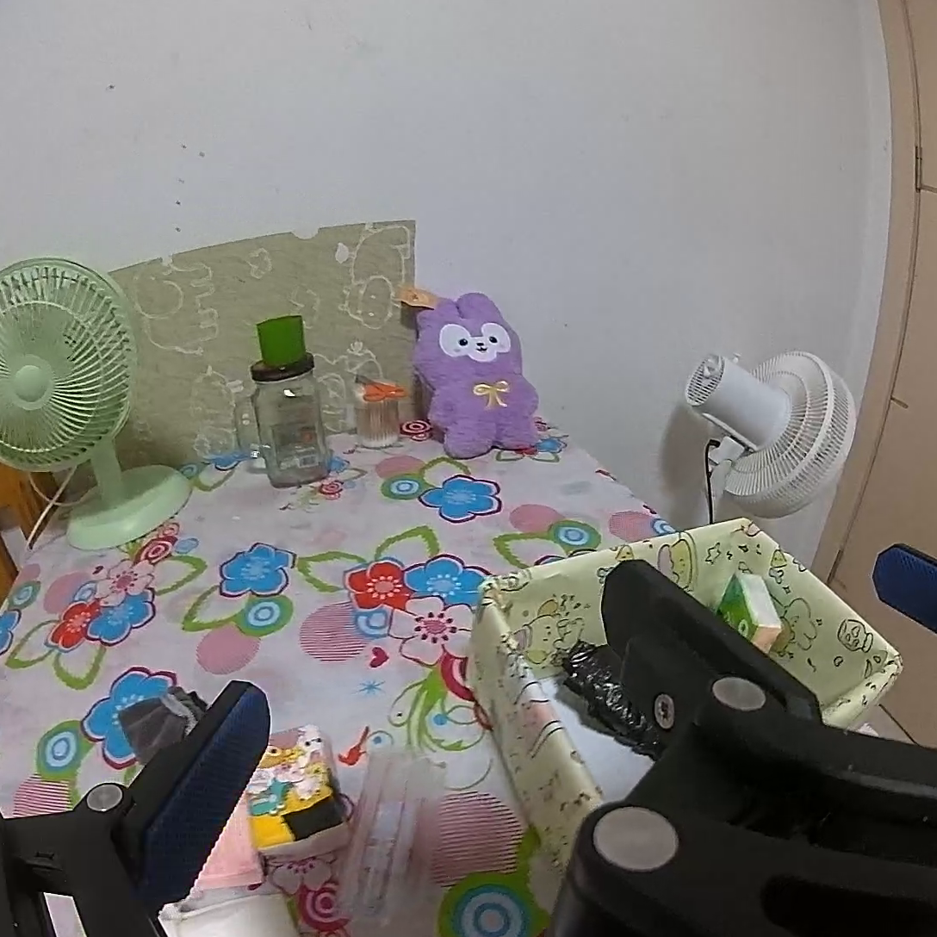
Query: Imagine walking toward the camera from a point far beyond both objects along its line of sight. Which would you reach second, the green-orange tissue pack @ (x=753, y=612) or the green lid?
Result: The green-orange tissue pack.
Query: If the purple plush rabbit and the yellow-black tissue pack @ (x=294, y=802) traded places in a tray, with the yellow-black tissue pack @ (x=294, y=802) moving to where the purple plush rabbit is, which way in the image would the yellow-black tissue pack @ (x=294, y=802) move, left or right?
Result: Right.
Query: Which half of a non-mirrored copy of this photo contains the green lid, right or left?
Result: Left.
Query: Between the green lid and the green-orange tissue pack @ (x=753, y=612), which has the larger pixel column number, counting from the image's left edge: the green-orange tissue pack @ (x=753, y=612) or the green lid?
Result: The green-orange tissue pack.
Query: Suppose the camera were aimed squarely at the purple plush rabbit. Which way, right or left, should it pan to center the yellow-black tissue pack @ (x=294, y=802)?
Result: Left.
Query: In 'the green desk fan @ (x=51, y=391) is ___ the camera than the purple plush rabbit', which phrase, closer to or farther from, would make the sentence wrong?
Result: Farther from.
